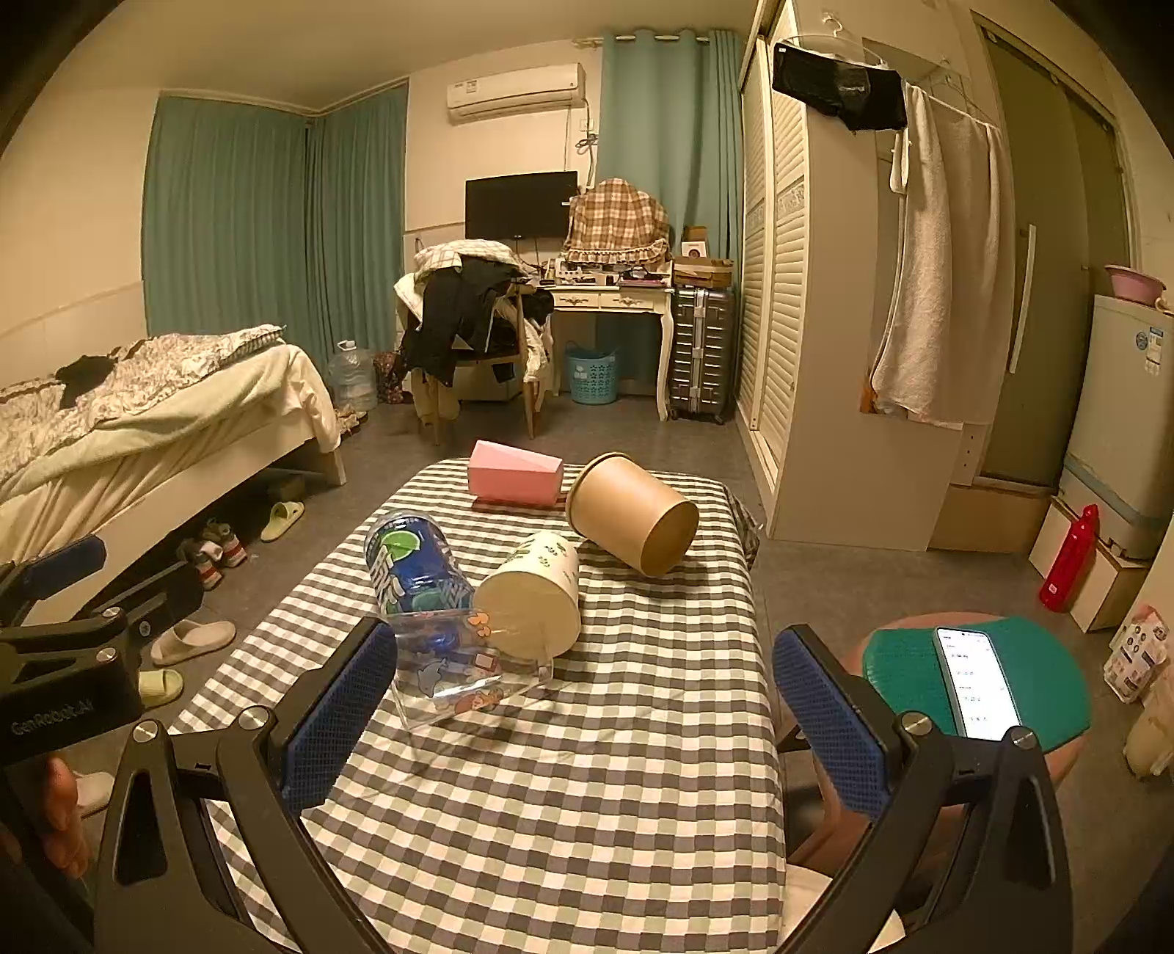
Query: need width of the brown paper cup near 632,514
Give it in millimetres. Just the number.
Result: 73
Query: What depth does the camera see the blue bottle near 415,562 at (millimetres)? Just the number.
Result: 286
Query: Sanity check: how long is the brown paper cup near 632,514 really (millimetres)? Just the number.
Result: 115
Query: Which is nearer in depth, the checkered table near 558,830 or the white paper cup near 533,595?
Result: checkered table
